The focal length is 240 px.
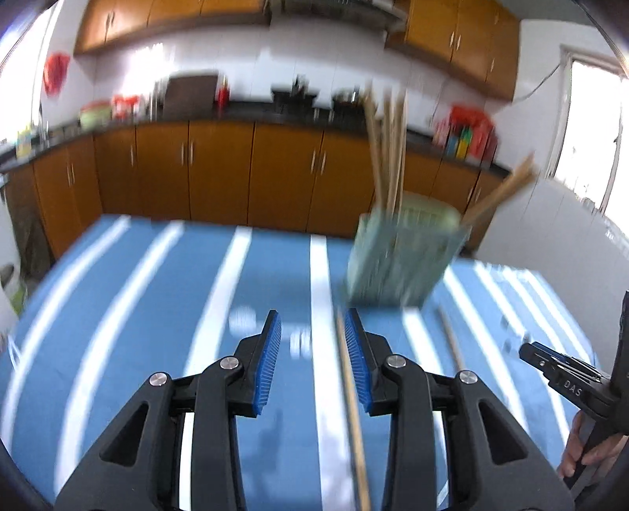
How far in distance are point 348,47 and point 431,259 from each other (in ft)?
6.214

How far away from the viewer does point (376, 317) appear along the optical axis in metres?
0.319

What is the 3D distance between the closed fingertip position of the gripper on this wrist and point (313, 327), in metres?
0.168

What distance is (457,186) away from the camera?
1.473 metres

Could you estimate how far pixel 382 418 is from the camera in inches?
7.88

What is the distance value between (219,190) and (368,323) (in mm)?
1307

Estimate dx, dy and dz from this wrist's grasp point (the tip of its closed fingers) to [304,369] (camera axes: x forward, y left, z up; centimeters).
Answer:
(10.8, 0.9, -8.7)

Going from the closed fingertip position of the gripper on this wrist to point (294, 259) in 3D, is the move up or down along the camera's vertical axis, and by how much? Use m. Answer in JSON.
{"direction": "up", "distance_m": 0.028}

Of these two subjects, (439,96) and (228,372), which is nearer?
(228,372)

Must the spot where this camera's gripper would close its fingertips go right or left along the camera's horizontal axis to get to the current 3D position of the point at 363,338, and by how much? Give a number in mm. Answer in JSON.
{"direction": "right", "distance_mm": 20}

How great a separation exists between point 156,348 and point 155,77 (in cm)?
202.2

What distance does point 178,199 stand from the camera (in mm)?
1331

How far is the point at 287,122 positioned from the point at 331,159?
335 millimetres

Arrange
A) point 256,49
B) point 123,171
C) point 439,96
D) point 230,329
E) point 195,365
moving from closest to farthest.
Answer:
point 195,365 < point 230,329 < point 123,171 < point 256,49 < point 439,96

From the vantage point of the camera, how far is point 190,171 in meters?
1.246

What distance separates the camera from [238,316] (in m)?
0.280

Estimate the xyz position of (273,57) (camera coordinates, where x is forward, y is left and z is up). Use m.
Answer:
(1.333, 0.295, 1.452)

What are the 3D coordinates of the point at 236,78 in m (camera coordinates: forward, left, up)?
(1.389, 0.579, 1.317)

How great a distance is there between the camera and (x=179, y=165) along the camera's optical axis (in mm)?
1207

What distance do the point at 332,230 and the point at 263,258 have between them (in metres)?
1.259

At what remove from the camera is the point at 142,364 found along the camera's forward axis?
0.191 metres

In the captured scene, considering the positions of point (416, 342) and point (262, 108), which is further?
point (262, 108)

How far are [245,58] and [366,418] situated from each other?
6.679 feet

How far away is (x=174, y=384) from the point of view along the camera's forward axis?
64 millimetres

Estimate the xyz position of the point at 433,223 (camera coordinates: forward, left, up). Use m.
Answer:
(0.307, -0.167, 0.045)

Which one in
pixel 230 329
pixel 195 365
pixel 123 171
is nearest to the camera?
pixel 195 365

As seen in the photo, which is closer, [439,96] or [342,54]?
[342,54]
